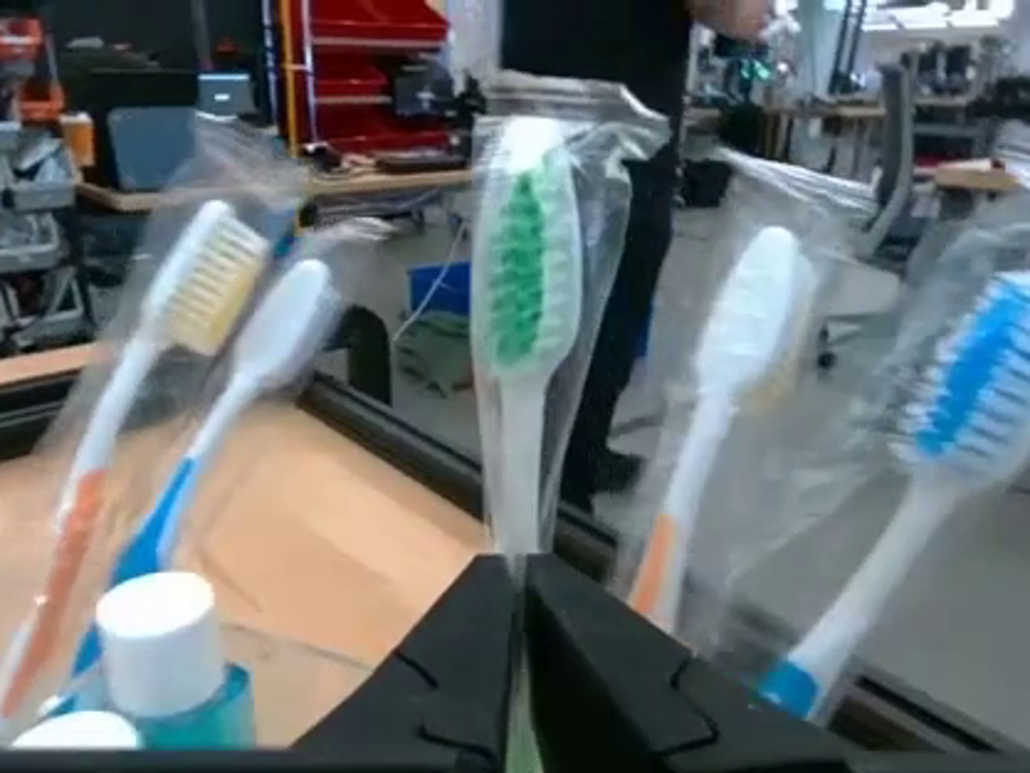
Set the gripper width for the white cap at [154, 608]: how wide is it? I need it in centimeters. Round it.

2 cm

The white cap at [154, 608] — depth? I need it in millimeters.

156 mm

